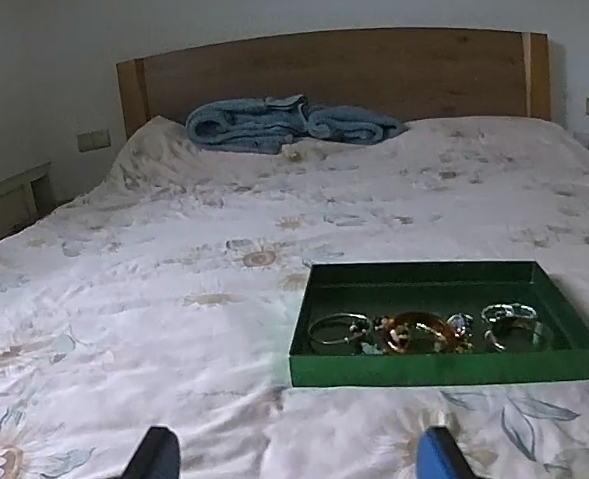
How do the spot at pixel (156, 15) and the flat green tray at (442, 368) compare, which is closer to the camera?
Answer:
flat green tray at (442, 368)
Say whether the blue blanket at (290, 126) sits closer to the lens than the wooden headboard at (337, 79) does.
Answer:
yes
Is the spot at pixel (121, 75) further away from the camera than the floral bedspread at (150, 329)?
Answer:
yes
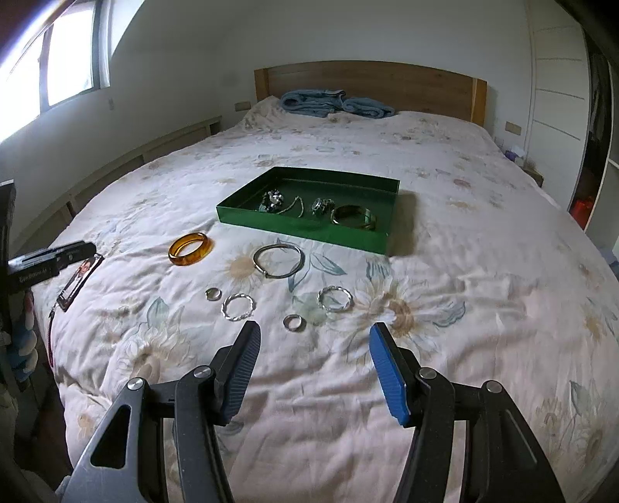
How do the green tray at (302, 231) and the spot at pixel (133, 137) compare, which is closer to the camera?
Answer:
green tray at (302, 231)
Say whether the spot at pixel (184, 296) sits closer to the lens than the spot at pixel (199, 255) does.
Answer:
yes
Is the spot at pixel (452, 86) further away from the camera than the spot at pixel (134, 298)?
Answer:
yes
